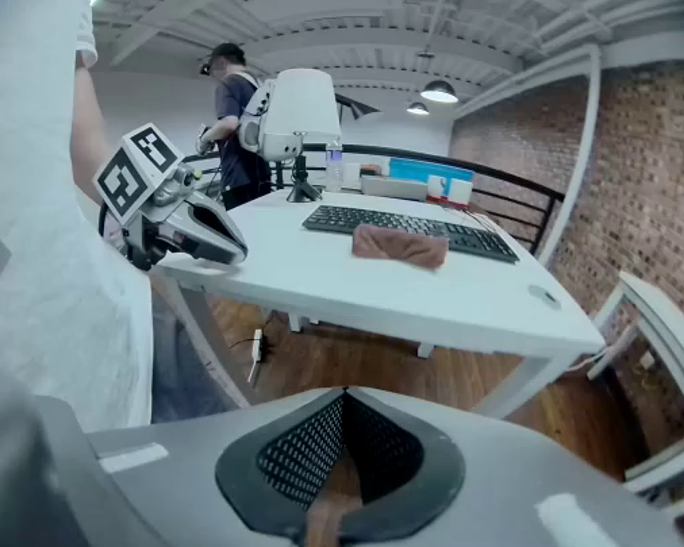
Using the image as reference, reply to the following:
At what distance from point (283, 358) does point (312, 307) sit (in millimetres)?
1098

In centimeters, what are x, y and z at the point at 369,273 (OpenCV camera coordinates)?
(3.8, 0.0, 27.5)

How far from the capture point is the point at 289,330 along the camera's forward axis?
53.86 inches

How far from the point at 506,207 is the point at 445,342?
3058 millimetres

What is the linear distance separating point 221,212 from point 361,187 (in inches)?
27.23

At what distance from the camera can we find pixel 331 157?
749 mm

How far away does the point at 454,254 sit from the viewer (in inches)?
13.75

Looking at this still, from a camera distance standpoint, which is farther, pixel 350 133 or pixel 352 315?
pixel 350 133

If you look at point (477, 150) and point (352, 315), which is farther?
point (477, 150)

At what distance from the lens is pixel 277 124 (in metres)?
0.46

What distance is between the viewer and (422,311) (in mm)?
216

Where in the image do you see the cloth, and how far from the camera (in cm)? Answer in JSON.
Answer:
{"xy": [399, 245], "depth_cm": 30.7}

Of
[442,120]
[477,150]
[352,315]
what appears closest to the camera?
[352,315]

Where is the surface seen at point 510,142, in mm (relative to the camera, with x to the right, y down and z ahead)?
(2627, -2122, 2405)

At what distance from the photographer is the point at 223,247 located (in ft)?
0.75

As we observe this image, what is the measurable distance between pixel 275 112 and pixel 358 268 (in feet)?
1.62

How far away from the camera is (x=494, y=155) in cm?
289.1

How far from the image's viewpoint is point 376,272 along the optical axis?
28.0 cm
